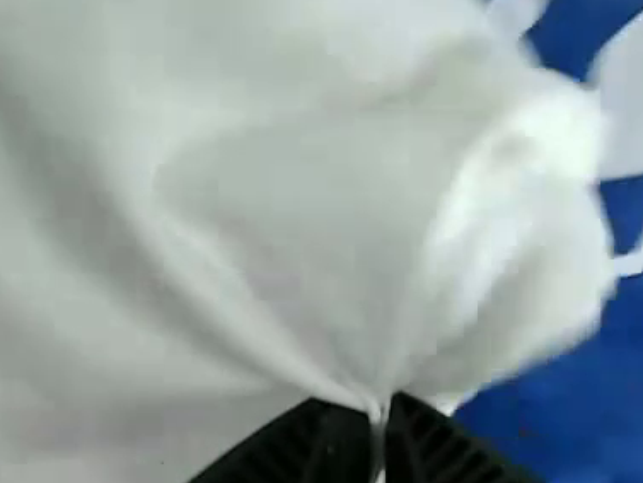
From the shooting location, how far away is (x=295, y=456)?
118mm

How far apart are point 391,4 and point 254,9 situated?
2.6 centimetres

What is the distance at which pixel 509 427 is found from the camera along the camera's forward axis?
5.91 inches

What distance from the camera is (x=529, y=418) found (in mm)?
148

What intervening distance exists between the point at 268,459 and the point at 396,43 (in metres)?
0.077

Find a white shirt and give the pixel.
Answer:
(273,181)

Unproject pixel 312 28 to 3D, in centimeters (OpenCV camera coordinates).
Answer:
(-0.1, -3.9, 14.6)

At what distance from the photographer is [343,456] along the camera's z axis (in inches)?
4.93

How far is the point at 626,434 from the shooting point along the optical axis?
0.467 feet

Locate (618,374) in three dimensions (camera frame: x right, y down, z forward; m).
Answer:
(0.057, 0.025, 0.141)

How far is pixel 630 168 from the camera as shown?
131 millimetres

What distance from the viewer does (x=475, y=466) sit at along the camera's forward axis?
4.42 inches

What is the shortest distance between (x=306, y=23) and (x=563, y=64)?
4.8 cm

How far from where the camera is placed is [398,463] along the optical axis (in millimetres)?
125
